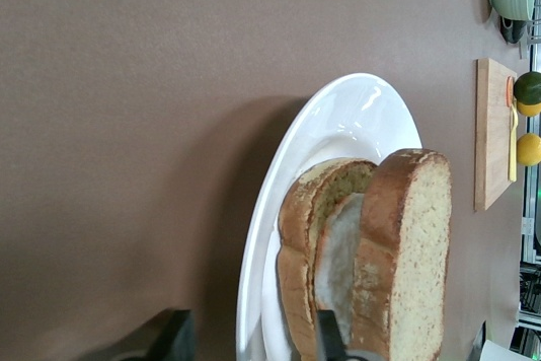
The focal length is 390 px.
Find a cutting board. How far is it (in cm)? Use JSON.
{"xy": [492, 111], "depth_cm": 62.6}
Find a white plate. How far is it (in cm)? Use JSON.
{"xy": [358, 117], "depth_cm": 23.0}
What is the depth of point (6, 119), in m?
0.11
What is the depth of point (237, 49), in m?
0.18
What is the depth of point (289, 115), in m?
0.22
